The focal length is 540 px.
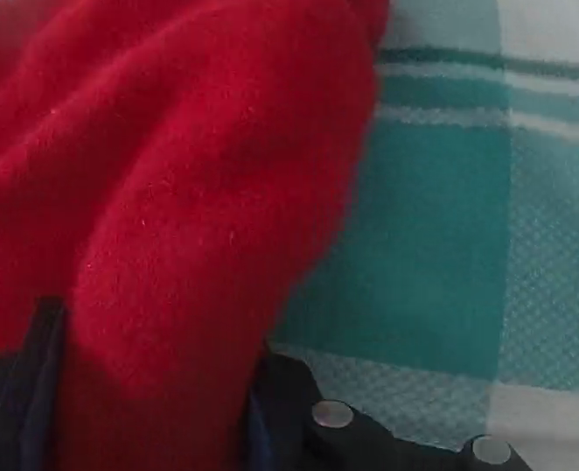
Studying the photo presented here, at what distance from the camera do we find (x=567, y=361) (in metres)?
0.121

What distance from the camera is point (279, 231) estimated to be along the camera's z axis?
0.346 feet

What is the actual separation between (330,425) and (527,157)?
0.101 metres

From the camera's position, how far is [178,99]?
12.2cm

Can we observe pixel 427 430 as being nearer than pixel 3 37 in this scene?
Yes

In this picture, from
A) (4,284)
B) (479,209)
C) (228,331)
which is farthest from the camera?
(479,209)

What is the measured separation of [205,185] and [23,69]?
3.09 inches

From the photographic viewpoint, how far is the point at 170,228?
0.102 meters

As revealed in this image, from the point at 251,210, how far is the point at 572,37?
14.0 cm

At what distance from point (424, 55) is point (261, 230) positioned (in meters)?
0.093

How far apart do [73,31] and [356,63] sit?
0.082m

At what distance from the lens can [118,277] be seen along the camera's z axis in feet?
0.323

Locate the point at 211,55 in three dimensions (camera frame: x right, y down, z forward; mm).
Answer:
(-18, -43, 124)

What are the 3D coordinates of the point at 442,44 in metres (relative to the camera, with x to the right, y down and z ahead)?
(0.052, -0.059, 0.163)

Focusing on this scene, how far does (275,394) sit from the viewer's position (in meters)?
0.093

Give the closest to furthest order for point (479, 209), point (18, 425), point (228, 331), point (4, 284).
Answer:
1. point (18, 425)
2. point (228, 331)
3. point (4, 284)
4. point (479, 209)

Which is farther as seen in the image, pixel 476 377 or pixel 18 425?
pixel 476 377

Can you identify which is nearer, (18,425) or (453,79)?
(18,425)

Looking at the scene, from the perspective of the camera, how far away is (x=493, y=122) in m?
0.150

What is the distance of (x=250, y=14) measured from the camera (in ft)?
0.415

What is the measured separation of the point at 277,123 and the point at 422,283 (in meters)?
0.054

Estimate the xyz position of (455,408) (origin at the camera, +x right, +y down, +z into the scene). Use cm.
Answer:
(4.0, 4.0, 11.8)

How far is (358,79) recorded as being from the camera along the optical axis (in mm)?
127
